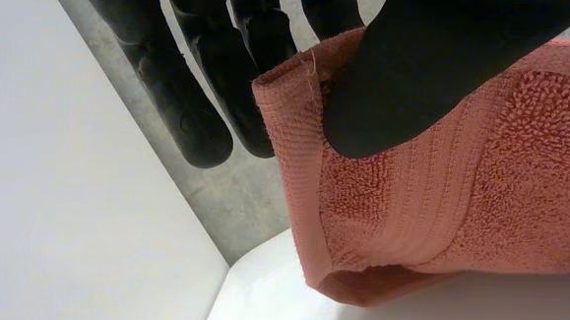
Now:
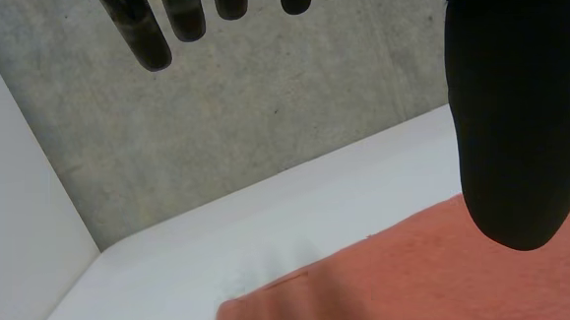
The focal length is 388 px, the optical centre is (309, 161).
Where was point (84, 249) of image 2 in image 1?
[216, 264]
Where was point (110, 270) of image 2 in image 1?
[246, 281]
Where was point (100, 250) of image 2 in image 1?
[229, 265]
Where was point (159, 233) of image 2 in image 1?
[283, 243]
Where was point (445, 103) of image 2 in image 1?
hidden
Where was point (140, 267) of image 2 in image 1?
[275, 275]
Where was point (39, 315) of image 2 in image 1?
out of view
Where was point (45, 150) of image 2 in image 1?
[172, 176]
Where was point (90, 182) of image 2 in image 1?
[212, 202]
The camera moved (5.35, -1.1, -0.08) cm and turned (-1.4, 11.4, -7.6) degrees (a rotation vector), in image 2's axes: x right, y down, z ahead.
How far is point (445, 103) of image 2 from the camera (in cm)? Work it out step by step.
Match in image 1: hidden, so can't triangulate
Depth ≈ 70.2 cm
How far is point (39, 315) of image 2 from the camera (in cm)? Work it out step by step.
Match in image 1: out of view, so can't triangulate
Depth ≈ 44.3 cm
